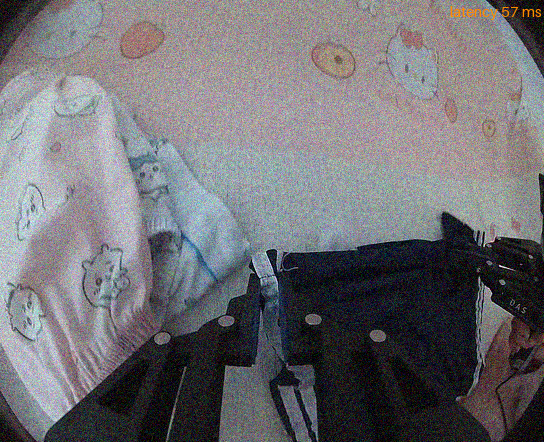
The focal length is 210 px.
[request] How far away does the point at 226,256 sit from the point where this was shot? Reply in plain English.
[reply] Approximately 5.6in.
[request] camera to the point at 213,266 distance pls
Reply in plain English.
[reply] It's about 5.4in away.
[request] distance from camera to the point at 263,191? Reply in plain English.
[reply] Estimated at 6.7in.
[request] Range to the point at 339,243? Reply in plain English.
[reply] It's 7.0in away.
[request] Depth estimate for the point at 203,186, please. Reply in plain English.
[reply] The camera is 6.3in from the point at 203,186.
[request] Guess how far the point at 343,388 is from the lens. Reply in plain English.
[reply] 1.8in from the camera.
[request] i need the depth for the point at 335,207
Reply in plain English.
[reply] Looks like 7.2in.
